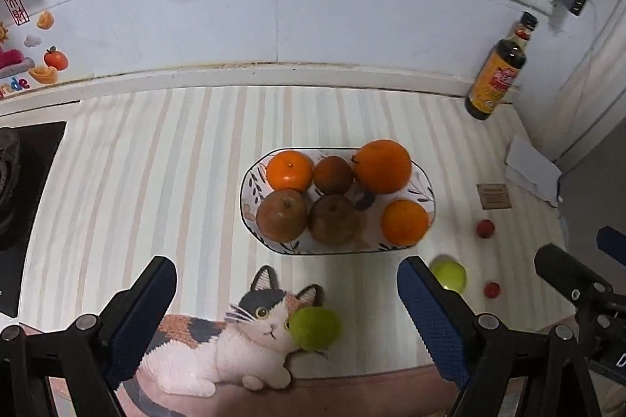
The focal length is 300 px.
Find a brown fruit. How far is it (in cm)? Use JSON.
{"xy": [281, 216], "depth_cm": 34.6}
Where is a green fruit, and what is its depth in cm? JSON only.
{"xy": [314, 327], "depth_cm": 30.3}
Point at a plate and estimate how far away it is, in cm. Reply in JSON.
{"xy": [371, 205], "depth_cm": 41.7}
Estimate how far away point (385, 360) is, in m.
0.32
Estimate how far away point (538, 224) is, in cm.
40.4
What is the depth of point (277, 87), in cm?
53.4
